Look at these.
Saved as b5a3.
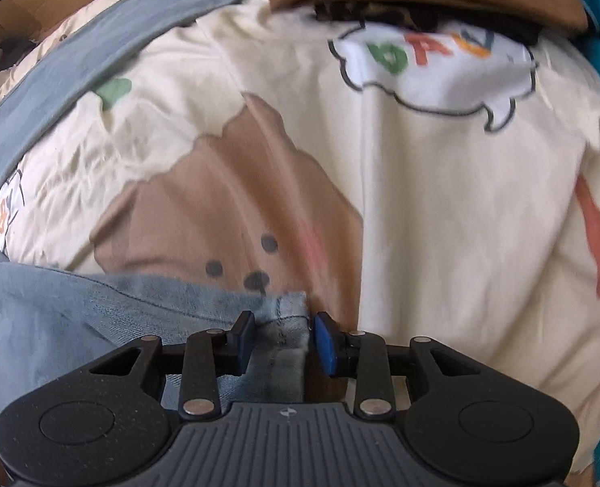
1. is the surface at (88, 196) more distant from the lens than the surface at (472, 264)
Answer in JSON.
{"answer": true}
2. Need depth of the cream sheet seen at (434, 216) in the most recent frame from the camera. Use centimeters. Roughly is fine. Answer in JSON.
{"answer_cm": 15}
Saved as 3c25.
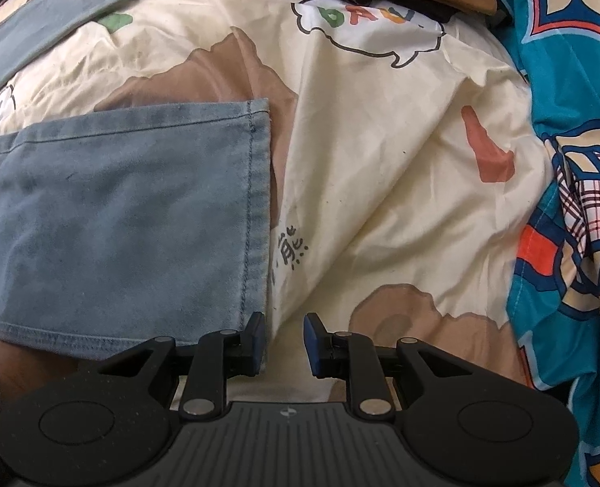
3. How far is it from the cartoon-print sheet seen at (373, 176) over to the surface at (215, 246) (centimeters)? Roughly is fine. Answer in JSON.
{"answer_cm": 13}
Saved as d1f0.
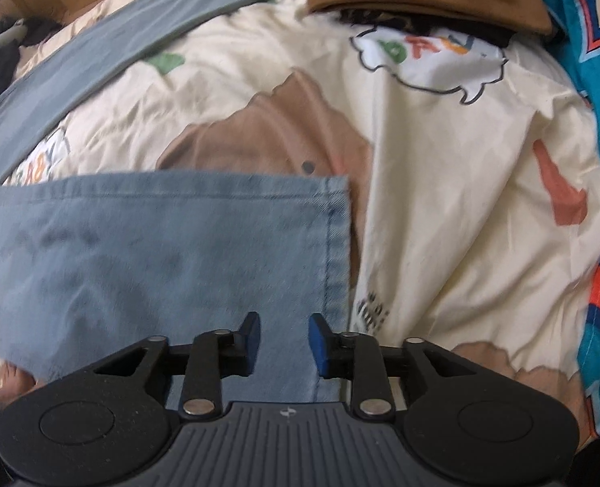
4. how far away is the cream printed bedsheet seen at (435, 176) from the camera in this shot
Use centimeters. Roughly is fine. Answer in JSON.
{"answer_cm": 21}
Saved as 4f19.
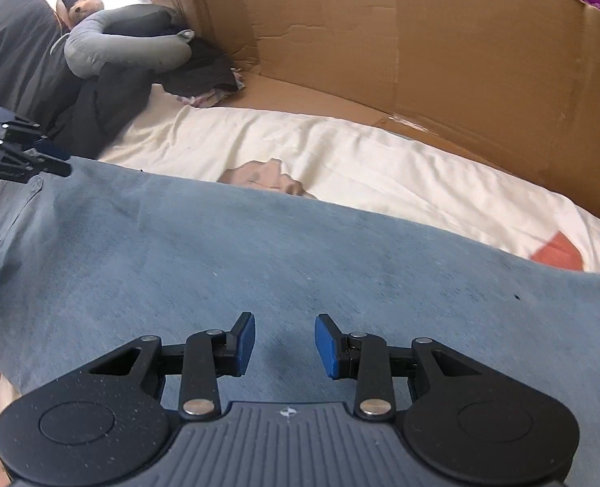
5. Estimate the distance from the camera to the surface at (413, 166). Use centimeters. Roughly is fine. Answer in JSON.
{"answer_cm": 27}
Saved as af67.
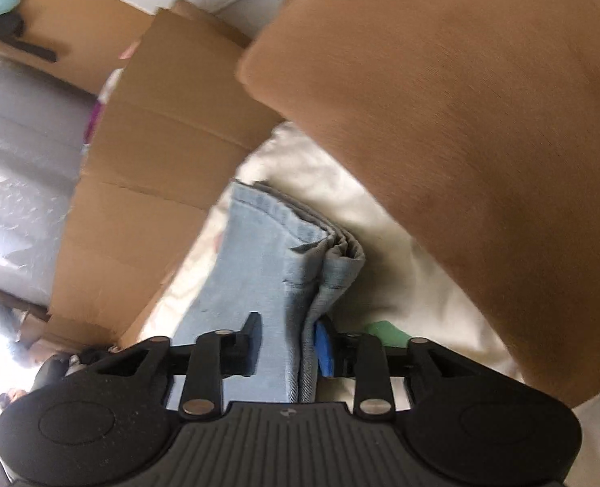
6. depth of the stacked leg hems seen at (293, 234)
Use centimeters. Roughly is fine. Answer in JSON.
{"answer_cm": 22}
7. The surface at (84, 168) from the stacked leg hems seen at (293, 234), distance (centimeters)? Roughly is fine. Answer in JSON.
{"answer_cm": 29}
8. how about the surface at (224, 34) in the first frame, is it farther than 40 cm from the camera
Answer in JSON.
{"answer": false}
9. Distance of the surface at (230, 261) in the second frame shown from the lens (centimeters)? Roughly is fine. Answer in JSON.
{"answer_cm": 21}
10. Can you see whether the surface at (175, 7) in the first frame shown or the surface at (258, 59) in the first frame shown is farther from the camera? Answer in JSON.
{"answer": "surface at (175, 7) in the first frame shown"}
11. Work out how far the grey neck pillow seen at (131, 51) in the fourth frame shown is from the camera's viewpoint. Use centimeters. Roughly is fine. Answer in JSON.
{"answer_cm": 38}
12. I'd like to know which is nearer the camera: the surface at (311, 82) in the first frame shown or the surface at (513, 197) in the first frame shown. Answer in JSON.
{"answer": "surface at (513, 197) in the first frame shown"}
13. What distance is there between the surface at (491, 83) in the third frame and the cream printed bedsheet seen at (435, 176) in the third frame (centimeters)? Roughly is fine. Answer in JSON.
{"answer_cm": 14}
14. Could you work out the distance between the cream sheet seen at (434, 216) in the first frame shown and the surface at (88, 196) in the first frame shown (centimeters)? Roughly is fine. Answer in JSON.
{"answer_cm": 25}
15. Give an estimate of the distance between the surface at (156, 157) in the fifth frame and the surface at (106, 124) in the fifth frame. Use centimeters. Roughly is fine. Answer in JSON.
{"answer_cm": 8}
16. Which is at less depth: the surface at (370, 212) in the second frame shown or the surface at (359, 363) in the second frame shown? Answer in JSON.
{"answer": "surface at (359, 363) in the second frame shown"}
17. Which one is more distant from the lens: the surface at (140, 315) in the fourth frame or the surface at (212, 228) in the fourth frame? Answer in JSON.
{"answer": "surface at (212, 228) in the fourth frame"}
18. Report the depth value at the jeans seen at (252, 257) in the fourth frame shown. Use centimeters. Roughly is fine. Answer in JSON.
{"answer_cm": 22}
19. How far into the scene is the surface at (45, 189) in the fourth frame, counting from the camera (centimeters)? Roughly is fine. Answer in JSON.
{"answer_cm": 34}
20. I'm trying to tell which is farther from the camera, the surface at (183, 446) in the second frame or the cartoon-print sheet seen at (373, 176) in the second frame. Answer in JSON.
{"answer": "cartoon-print sheet seen at (373, 176) in the second frame"}
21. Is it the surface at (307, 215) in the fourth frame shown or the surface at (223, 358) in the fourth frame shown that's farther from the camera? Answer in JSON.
{"answer": "surface at (307, 215) in the fourth frame shown"}
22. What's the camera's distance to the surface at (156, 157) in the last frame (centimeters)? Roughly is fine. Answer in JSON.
{"answer_cm": 33}
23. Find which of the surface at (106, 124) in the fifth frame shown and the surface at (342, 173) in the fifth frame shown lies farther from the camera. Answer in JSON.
{"answer": "surface at (106, 124) in the fifth frame shown"}
